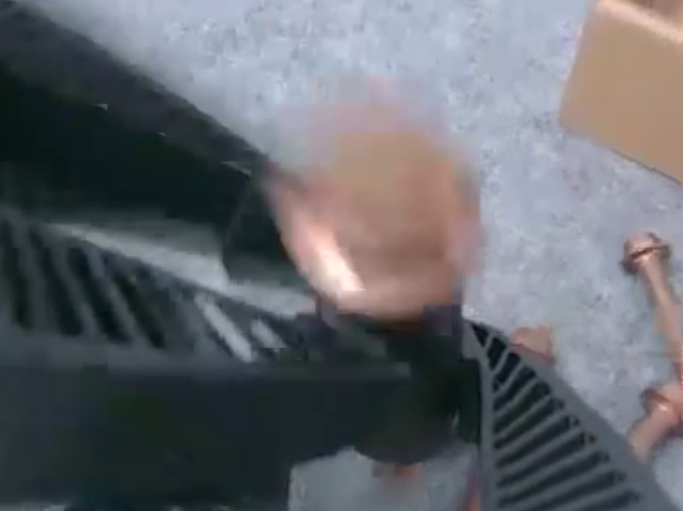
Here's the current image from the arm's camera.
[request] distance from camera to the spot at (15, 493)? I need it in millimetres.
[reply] 80 millimetres
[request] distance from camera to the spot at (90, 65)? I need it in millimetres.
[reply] 119 millimetres
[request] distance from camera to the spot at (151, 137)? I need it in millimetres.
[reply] 113 millimetres
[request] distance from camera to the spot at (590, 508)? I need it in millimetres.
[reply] 87 millimetres
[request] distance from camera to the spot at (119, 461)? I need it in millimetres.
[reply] 84 millimetres
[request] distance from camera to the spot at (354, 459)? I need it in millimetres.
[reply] 264 millimetres
